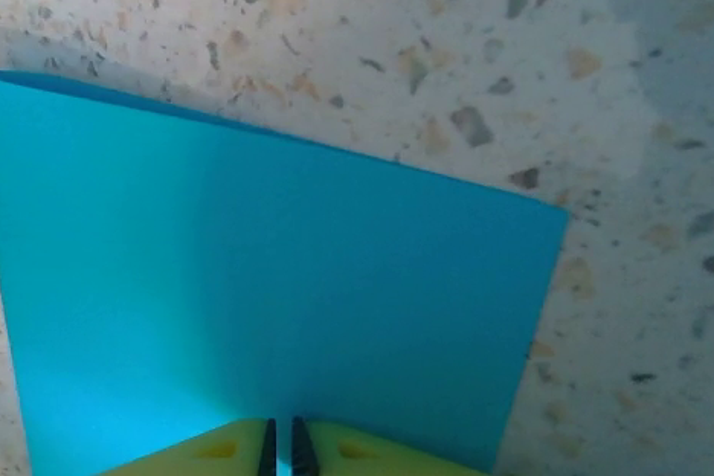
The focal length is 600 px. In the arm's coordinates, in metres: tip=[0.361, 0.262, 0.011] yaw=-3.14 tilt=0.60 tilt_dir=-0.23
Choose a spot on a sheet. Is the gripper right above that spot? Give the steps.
Sheet: at (247, 267)
Spot straight below the gripper: (287, 447)
Error right in the image ≈ -0.005 m
Error up in the image ≈ 0.030 m
Image right, in the arm's axes = (cos(yaw), sin(yaw)) = (cos(-3.14), sin(-3.14)) = (-1.000, -0.002)
Image up, in the arm's axes = (-sin(yaw), cos(yaw)) = (0.002, -1.000)
Move = error right · image right + error up · image up = -0.005 · (-1.000, -0.002) + 0.030 · (0.002, -1.000) = (0.005, -0.030) m
New position = tip + move = (0.361, 0.262) + (0.005, -0.030) = (0.366, 0.232) m
Length of the move = √(0.005² + (-0.030)²) = 0.030 m
Lined up (within 0.02 m)? 0.030 ≥ 0.02, so no
